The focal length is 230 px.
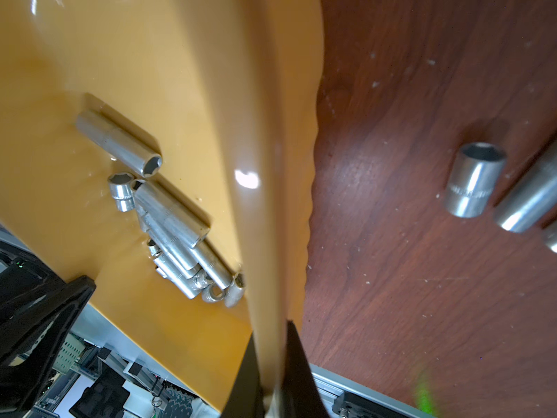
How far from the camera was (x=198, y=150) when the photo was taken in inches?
5.11

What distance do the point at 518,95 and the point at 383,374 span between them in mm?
251

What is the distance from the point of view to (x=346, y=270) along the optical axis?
0.158m

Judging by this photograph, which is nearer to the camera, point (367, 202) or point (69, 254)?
point (367, 202)

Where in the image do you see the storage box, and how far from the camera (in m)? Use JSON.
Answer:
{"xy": [43, 72], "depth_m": 0.128}

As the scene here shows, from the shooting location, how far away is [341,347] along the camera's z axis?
23.0cm

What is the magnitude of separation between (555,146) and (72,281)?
11.17 inches

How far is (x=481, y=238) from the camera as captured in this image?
112 millimetres

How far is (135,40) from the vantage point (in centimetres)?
10.2

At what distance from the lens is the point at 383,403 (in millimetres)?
287

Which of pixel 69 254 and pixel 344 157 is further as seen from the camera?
pixel 69 254

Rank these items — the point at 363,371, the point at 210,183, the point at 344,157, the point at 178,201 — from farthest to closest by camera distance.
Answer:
the point at 363,371 > the point at 178,201 > the point at 210,183 > the point at 344,157

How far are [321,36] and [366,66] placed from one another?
0.75 inches

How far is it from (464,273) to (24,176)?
0.264 m

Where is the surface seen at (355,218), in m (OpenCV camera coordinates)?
(0.042, 0.005, 0.128)

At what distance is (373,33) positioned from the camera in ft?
0.255

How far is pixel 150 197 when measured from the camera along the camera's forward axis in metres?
0.164

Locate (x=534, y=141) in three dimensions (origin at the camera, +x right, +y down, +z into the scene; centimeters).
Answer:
(9.0, -2.2, 8.2)
